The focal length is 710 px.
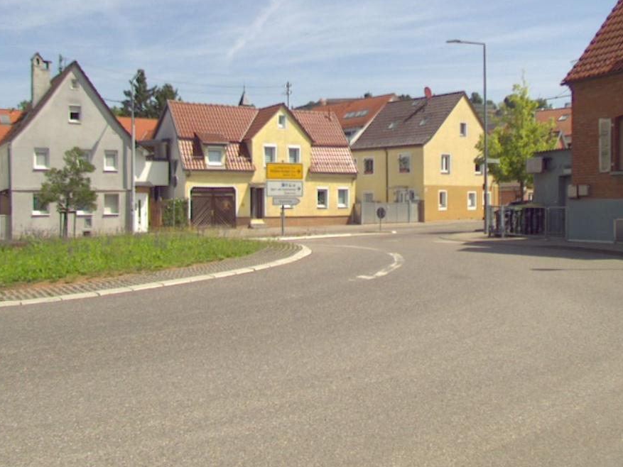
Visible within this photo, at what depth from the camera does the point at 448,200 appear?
51.1 meters

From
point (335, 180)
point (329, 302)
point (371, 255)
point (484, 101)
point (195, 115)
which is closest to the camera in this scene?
point (329, 302)

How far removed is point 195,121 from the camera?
1669 inches

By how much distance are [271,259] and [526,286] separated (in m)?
4.68

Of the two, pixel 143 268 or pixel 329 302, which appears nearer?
pixel 329 302

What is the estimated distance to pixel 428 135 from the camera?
1951 inches

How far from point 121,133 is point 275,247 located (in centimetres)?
2470

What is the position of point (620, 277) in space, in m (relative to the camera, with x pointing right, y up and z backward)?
(4.78, -0.67, -11.11)

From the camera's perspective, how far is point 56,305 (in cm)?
866

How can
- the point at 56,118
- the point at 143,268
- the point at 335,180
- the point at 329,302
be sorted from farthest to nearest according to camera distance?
the point at 335,180 → the point at 56,118 → the point at 143,268 → the point at 329,302

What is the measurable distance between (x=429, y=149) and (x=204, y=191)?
674 inches

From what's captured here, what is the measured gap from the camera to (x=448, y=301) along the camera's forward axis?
8.64 m

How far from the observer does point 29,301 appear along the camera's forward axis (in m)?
8.90

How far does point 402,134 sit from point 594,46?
30.8 m

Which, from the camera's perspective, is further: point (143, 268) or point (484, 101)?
point (484, 101)

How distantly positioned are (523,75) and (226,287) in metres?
29.4

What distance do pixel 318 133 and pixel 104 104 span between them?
15575mm

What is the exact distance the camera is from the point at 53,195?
99.3 ft

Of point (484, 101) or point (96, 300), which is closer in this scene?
point (96, 300)

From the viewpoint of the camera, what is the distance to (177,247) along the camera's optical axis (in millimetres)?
14091

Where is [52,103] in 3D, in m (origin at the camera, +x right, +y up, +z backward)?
(-13.08, 6.39, -35.25)

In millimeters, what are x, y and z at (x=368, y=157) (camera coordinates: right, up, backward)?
(4277, 5647, -53404)

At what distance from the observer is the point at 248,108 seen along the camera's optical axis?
149ft
